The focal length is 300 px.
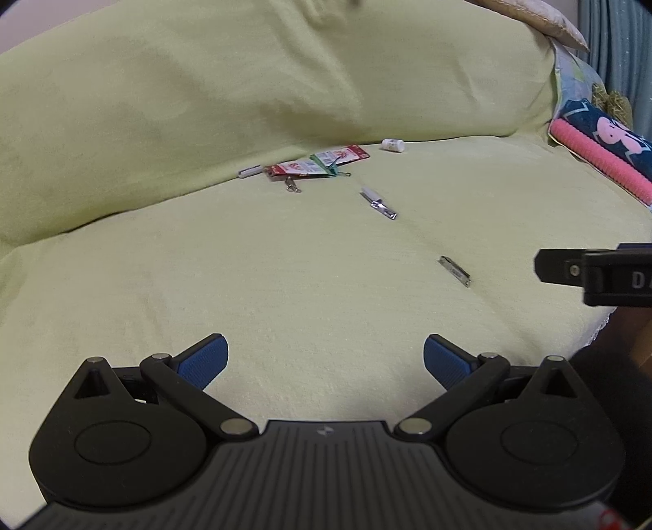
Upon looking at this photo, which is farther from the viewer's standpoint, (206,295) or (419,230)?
(419,230)

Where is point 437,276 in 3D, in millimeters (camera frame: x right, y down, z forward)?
(131, 12, 354)

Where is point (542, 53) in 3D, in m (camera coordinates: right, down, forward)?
(0.740, -0.740, 0.664)

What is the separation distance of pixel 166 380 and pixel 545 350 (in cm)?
33.6

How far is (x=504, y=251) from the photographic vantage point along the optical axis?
38.3 cm

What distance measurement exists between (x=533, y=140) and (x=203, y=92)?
3.383 feet

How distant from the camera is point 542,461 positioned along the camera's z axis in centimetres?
3.9

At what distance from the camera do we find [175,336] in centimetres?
28.2

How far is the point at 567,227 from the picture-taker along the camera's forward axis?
416 mm

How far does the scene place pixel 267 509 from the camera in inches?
1.47

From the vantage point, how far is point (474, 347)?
0.894ft

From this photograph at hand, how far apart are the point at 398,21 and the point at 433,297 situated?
595mm

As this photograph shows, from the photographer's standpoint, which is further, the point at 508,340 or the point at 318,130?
the point at 318,130

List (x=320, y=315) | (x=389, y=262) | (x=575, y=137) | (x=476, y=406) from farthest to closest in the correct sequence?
(x=575, y=137) → (x=389, y=262) → (x=320, y=315) → (x=476, y=406)

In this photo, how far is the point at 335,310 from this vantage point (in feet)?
1.03

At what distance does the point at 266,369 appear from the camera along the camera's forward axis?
0.841 feet

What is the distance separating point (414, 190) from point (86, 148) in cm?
60.1

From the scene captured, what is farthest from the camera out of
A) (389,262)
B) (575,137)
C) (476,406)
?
(575,137)

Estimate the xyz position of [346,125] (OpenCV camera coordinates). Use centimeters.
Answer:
(3.7, -30.8, 62.2)

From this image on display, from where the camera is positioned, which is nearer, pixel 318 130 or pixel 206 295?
pixel 206 295

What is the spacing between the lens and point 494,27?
0.57 meters

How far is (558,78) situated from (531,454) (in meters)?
1.28

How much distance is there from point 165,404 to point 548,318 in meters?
0.38
